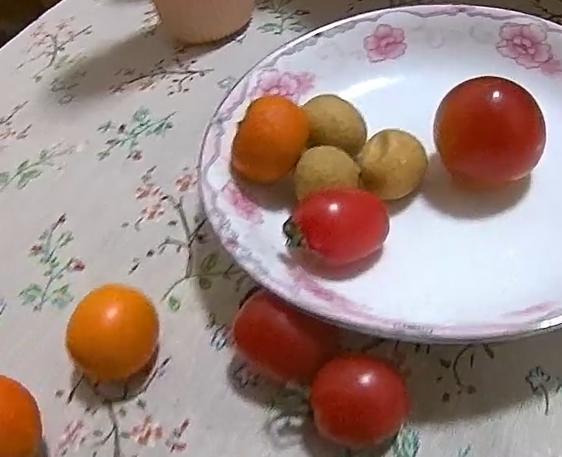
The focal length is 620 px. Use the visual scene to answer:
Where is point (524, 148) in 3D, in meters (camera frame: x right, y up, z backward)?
(0.084, 0.031, -0.205)

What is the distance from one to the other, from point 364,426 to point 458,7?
0.202 m

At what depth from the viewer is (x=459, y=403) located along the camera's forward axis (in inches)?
7.17

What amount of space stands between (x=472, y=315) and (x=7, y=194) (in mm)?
235

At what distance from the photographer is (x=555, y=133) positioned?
0.240 meters

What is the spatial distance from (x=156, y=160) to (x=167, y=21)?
105 mm

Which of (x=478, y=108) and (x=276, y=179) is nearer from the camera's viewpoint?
(x=478, y=108)

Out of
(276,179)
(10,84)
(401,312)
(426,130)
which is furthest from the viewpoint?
(10,84)

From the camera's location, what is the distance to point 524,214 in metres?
0.218

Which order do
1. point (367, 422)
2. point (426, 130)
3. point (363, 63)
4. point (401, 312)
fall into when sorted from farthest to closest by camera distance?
point (363, 63) > point (426, 130) > point (401, 312) > point (367, 422)

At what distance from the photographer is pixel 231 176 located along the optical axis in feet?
0.763

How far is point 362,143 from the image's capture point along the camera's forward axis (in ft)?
0.791

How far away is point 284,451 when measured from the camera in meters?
0.185

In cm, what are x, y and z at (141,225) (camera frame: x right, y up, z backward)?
(-6.0, 0.2, -26.3)

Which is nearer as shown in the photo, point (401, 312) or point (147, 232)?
point (401, 312)

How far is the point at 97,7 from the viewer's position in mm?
419

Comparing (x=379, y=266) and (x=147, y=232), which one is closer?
(x=379, y=266)

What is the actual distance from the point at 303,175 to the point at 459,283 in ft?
0.221

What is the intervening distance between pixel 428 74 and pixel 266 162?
102mm

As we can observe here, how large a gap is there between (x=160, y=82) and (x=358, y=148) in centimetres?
14.4

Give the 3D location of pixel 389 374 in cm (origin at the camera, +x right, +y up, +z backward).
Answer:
(3.1, -4.1, -17.1)

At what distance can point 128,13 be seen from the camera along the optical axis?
401mm

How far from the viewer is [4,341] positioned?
238 mm
